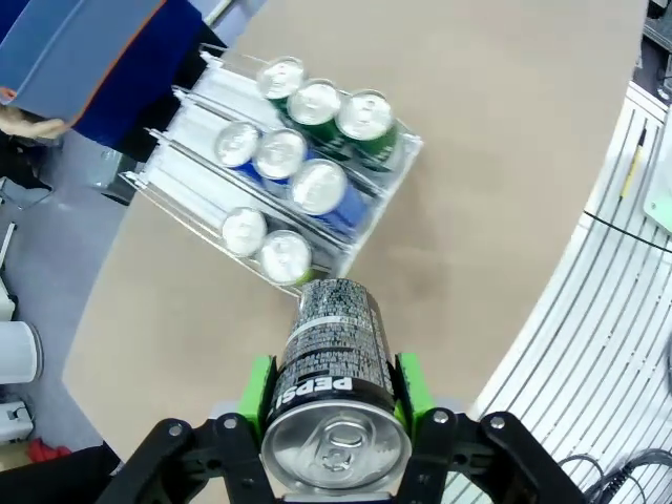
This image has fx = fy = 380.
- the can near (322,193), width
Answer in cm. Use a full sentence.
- Edge to edge, the can near (322,193) spans 4.6 centimeters.
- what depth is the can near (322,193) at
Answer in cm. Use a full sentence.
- From where the picture was taken, the can near (322,193) is about 32.9 centimeters away.
